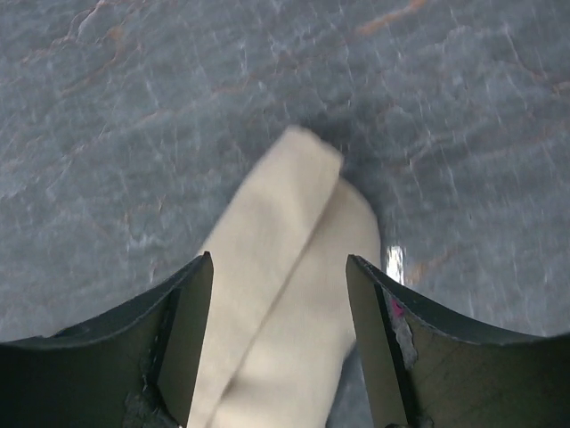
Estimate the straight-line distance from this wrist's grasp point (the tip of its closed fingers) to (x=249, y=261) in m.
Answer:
0.08

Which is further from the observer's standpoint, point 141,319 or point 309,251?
point 309,251

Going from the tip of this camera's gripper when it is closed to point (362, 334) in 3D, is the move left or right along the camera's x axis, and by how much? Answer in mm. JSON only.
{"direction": "right", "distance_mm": 30}

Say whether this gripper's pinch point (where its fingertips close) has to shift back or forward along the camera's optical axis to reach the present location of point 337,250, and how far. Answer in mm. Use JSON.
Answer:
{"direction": "forward", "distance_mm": 75}

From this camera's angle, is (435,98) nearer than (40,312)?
Yes

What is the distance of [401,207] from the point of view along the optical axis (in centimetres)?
23.3

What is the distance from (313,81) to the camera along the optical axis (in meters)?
0.24

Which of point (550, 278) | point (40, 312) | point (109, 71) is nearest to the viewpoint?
point (550, 278)

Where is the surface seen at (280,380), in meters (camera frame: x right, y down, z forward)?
(-0.002, 0.109, 0.229)

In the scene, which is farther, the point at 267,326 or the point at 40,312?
the point at 40,312

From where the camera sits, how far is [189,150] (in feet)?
0.86

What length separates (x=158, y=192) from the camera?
26.9cm

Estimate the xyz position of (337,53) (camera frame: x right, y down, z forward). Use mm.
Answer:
(36, -109, 235)

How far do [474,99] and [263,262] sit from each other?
170mm

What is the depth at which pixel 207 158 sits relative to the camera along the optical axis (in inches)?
10.19

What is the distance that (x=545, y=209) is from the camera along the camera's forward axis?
0.22 m

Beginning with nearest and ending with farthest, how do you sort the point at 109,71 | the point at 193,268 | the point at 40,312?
the point at 193,268, the point at 109,71, the point at 40,312

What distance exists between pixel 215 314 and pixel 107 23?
0.24m

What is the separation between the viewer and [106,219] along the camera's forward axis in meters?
0.28

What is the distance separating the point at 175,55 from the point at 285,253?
0.17m

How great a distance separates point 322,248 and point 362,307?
104 millimetres

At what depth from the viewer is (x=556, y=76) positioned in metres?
0.21

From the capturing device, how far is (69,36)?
0.28m

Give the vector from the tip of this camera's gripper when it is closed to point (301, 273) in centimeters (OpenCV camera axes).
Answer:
(1.3, 1.7, 7.4)

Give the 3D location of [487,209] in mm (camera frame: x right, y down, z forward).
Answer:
(131, -4, 222)

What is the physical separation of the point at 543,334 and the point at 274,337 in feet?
0.56

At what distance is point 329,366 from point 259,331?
0.05 m
